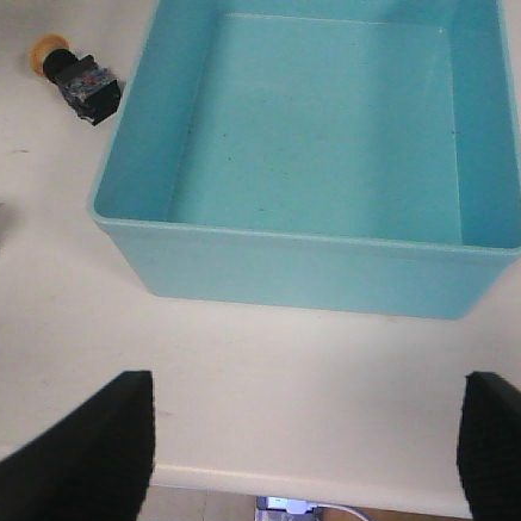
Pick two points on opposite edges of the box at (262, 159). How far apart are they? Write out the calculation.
True size ~ 23.7 cm
Edges: (106, 159), (520, 159)
Size in pixels = 520 - 106 = 414 px
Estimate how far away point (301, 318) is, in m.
0.403
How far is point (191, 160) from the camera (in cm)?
45.7
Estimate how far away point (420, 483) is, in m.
0.354
